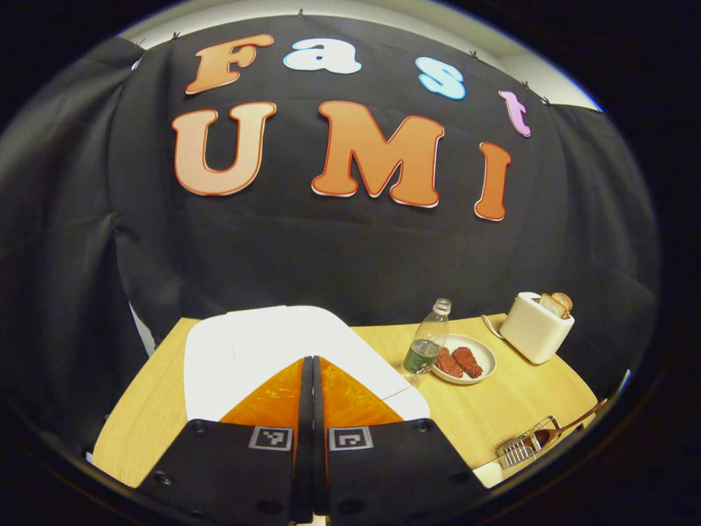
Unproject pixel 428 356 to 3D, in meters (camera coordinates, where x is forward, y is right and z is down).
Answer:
(0.369, 0.144, 0.183)

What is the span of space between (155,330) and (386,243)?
36.95 inches

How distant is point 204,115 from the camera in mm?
428

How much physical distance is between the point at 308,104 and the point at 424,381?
794 millimetres

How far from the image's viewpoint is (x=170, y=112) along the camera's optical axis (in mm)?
400

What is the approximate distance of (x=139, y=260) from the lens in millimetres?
557

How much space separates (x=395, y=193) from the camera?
58.8 cm

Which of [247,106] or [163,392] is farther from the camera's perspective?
[247,106]

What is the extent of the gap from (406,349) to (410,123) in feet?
2.19

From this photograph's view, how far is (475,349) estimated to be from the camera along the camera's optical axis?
1.689 ft

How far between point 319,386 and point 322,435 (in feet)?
0.14

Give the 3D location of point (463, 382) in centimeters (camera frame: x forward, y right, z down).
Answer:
(40.1, 25.7, 28.5)

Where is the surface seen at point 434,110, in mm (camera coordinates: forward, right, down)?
(514, 270, -497)

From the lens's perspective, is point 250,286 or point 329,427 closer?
point 329,427

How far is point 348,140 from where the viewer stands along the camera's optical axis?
0.52 metres

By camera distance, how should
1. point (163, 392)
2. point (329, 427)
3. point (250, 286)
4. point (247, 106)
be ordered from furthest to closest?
point (250, 286) → point (247, 106) → point (163, 392) → point (329, 427)

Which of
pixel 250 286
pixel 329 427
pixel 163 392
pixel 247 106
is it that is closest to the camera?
pixel 329 427

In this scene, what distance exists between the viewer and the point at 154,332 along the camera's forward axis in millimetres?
651

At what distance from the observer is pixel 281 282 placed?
2.097 feet

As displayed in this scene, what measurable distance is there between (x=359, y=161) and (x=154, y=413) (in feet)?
2.53

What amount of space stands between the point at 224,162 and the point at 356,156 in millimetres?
347

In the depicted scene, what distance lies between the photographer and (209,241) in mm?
577
